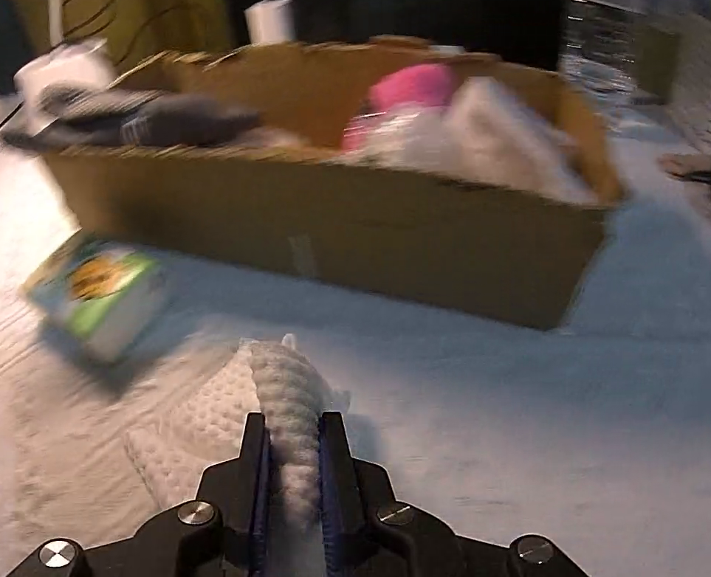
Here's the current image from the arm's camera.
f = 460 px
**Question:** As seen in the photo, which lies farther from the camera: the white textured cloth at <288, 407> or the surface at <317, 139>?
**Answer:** The surface at <317, 139>

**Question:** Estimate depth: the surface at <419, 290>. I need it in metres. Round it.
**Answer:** 0.18 m

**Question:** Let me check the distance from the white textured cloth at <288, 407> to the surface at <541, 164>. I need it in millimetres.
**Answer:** 111 mm

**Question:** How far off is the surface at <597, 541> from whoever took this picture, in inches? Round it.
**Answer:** 5 in

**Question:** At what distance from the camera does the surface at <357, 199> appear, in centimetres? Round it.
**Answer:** 15 cm

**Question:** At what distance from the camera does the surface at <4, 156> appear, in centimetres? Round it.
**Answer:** 32 cm

